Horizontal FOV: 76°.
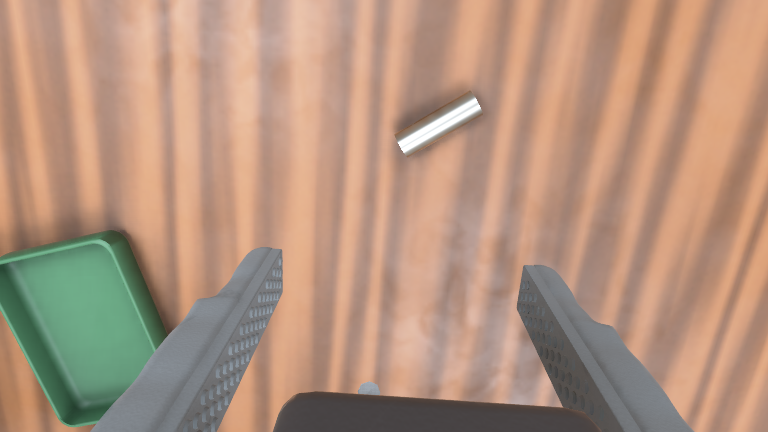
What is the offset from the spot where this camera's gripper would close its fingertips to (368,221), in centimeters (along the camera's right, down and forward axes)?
(-1.6, -1.8, 14.7)

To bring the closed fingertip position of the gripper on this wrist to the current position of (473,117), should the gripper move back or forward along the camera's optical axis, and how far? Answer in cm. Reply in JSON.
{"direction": "forward", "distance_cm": 11.1}

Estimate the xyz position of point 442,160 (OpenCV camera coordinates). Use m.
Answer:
(0.036, -0.034, 0.300)

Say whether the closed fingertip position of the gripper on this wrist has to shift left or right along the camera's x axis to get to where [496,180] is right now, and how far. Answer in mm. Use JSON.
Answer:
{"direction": "right", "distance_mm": 64}

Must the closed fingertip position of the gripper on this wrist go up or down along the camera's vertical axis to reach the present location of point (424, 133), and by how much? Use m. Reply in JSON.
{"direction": "up", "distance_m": 0.069}

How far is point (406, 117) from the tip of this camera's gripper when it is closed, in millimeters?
149

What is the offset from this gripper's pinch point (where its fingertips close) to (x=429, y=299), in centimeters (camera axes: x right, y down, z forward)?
(2.5, 3.5, 16.3)

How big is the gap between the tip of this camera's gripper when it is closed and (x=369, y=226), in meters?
0.149

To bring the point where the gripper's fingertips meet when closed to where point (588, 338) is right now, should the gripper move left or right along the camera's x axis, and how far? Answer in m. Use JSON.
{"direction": "right", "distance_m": 0.045}

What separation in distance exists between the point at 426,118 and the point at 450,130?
0.61 inches

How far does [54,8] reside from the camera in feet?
0.917

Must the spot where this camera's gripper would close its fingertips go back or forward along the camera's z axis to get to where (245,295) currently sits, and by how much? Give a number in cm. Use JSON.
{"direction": "back", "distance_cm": 3.5}

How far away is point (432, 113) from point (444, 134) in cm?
1.4

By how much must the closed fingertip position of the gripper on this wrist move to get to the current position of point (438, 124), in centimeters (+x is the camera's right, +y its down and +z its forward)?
(2.5, -7.4, 11.1)

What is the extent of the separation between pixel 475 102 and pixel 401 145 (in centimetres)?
4.8

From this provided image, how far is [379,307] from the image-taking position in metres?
0.333

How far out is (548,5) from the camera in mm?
271

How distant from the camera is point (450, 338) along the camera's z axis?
339 mm

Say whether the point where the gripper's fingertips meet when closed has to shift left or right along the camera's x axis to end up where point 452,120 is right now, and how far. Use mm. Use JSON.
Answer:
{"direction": "right", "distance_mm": 33}

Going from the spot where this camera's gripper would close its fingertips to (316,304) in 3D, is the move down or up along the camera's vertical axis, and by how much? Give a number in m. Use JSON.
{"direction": "down", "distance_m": 0.039}
